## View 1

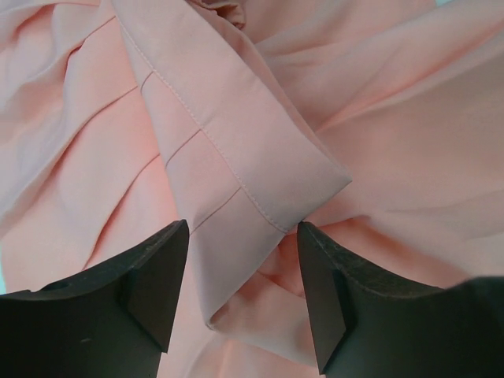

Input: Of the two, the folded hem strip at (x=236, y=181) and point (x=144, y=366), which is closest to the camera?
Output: Point (x=144, y=366) is closest.
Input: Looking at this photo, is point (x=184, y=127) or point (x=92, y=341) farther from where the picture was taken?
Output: That would be point (x=184, y=127).
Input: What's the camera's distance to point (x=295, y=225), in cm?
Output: That's 14.7 centimetres.
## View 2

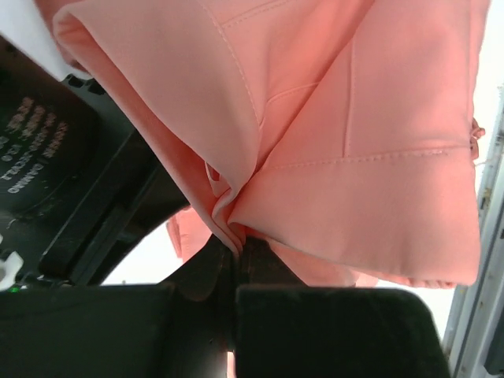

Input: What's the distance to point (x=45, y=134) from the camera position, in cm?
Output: The camera is 10.4 centimetres from point (x=45, y=134).
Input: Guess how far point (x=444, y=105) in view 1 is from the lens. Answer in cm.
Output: That's 17.9 centimetres.
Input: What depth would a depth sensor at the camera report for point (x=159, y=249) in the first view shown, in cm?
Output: Approximately 10.6 centimetres.
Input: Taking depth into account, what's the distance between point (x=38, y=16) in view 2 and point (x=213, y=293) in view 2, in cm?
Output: Estimated: 20.5 centimetres.
